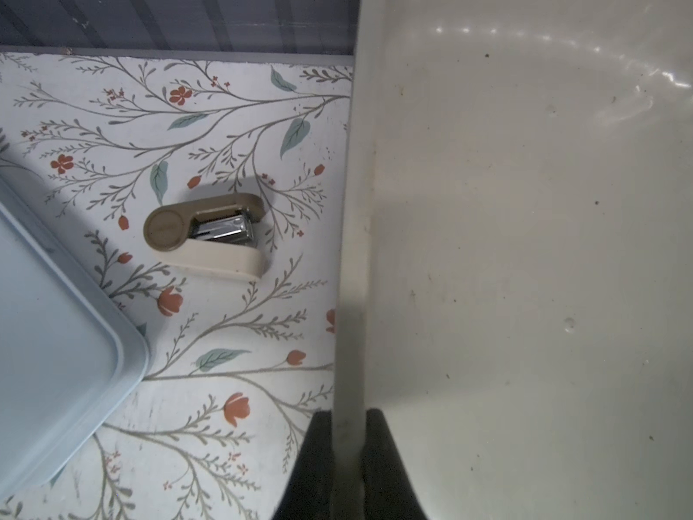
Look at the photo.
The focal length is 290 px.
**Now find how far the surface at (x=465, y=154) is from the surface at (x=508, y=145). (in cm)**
Roughly 2.3 cm.

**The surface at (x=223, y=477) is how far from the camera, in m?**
Close to 0.159 m.

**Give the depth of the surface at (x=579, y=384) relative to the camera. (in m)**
About 0.131 m.

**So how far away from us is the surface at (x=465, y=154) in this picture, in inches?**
It's 5.6 in away.

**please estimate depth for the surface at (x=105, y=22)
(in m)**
0.240 m.

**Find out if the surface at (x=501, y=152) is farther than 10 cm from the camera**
yep

